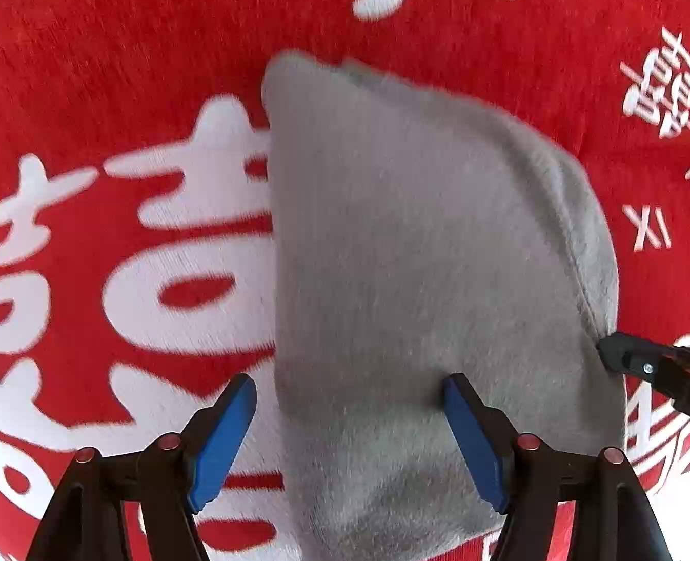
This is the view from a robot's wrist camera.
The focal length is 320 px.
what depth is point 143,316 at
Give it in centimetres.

14.0 cm or so.

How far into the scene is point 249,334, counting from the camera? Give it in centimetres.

It's 14.5 cm away.

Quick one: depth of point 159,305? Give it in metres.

I'd estimate 0.143 m.

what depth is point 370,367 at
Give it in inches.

Estimated at 4.6 in.

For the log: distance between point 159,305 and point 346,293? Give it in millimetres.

About 98 mm apart.

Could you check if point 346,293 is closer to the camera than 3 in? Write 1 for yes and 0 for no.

0

